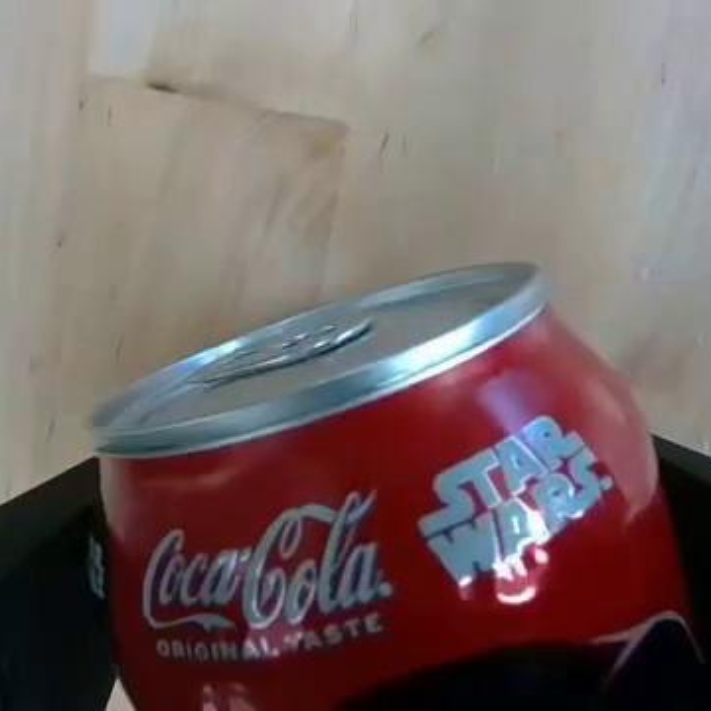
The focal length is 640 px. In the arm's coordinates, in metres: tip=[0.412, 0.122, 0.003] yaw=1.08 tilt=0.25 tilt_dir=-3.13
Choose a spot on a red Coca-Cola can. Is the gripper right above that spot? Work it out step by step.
Red Coca-Cola can: at (386, 494)
Spot straight below the gripper: (409, 460)
Gap right in the picture ≈ -0.001 m
Gap up in the picture ≈ 0.012 m (measured in the arm's xy plane; from this camera angle, the point appears below the landing spot)
Picture right, in the arm's axes = (cos(yaw), sin(yaw)) = (cos(1.08), sin(1.08)) = (0.471, 0.882)
Picture up, in the arm's axes = (-sin(yaw), cos(yaw)) = (-0.882, 0.471)
Move = gap right * picture right + gap up * picture up = -0.001 * (0.471, 0.882) + 0.012 * (-0.882, 0.471) = (-0.011, 0.005) m
Goal = tip + move = (0.412, 0.122) + (-0.011, 0.005) = (0.401, 0.127) m
Distance to move = sqrt((-0.011)^2 + 0.005^2) = 0.012 m
Lined up (within 0.02 m)? 0.012 < 0.02, so yes
